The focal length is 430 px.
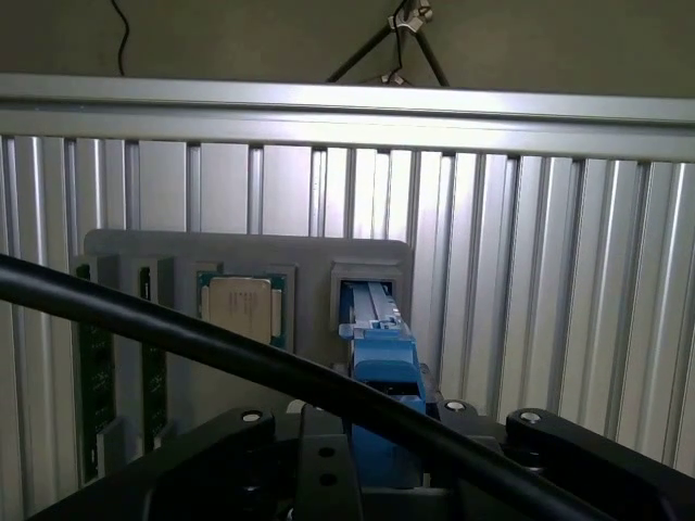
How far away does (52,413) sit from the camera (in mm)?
288

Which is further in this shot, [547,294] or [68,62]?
[68,62]

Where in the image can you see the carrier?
(380,347)

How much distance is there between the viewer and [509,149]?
0.859 feet

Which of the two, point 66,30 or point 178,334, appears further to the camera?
point 66,30

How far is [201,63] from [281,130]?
0.978 metres

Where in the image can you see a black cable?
[164, 326]

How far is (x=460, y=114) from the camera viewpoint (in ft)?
0.857

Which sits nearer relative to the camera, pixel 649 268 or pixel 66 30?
pixel 649 268

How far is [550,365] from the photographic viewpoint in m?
0.276

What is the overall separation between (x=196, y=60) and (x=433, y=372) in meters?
1.087

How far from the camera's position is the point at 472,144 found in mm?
262

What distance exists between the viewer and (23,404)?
0.289 m

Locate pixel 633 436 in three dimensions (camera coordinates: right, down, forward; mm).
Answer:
(190, 114, 280)

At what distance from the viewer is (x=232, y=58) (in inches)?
42.33

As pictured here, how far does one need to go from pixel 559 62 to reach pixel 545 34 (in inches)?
3.14

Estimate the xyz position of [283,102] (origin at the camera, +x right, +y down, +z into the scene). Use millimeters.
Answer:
(-39, -99, 260)

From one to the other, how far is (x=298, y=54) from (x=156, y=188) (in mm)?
937

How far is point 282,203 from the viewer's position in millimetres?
267
